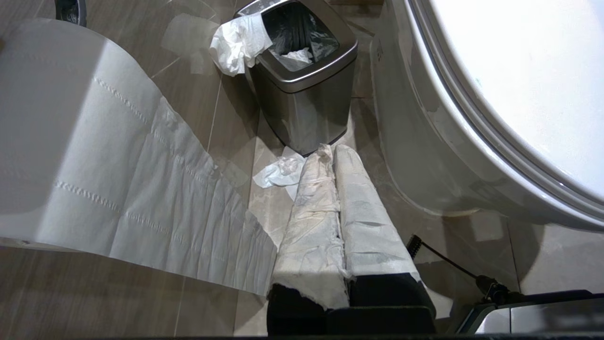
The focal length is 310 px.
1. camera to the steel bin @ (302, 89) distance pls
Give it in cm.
53.2
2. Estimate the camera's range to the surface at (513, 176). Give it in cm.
30.6
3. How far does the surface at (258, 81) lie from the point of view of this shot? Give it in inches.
23.0
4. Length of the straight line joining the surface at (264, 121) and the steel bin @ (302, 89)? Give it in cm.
29.9
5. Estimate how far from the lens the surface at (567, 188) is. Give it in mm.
285
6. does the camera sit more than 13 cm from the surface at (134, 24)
yes
